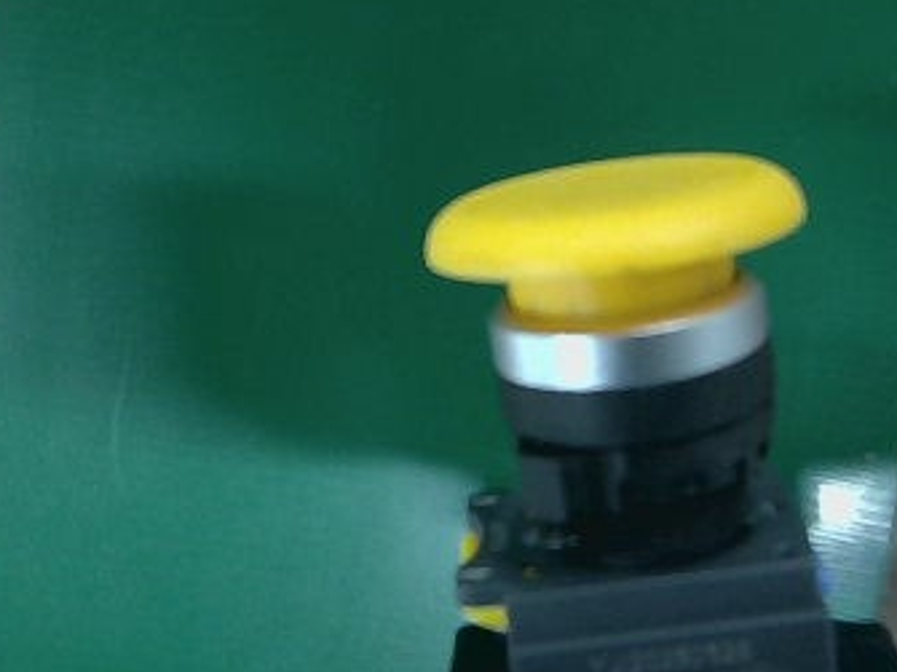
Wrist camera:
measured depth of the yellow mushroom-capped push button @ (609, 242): 12.8 centimetres.
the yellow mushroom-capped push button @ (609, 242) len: 4.2 centimetres.
